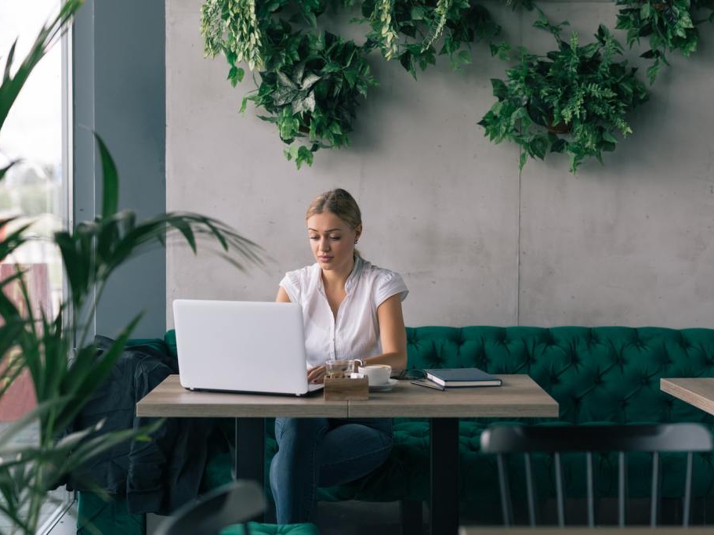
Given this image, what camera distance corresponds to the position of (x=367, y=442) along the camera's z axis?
252 cm

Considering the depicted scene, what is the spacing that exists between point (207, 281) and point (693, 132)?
2.19 metres

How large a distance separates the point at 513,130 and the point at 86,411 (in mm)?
1973

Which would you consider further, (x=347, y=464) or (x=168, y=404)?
(x=347, y=464)

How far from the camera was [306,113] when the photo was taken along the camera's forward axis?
332cm

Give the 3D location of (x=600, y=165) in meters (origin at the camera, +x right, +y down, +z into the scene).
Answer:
(1.05, -0.44, 3.48)

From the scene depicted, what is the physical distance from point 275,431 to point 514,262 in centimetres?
139

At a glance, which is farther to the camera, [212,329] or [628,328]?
[628,328]

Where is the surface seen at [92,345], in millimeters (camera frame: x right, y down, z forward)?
(-440, 129, 1359)

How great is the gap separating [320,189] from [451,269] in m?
0.66

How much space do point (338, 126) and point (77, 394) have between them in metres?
2.10

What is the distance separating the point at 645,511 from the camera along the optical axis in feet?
10.7

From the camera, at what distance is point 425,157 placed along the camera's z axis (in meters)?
3.47

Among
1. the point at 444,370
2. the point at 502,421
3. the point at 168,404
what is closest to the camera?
the point at 168,404

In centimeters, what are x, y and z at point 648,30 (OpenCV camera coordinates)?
(121, -98, 334)

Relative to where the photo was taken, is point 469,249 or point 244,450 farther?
point 469,249

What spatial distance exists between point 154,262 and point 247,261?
400mm

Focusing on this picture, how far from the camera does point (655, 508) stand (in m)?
1.45

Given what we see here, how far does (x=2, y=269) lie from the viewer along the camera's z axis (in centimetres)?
255

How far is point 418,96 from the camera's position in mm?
3460

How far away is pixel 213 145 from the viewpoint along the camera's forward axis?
3.46 metres

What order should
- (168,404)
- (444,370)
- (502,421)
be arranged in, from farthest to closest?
1. (502,421)
2. (444,370)
3. (168,404)

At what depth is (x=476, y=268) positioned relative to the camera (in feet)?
11.4
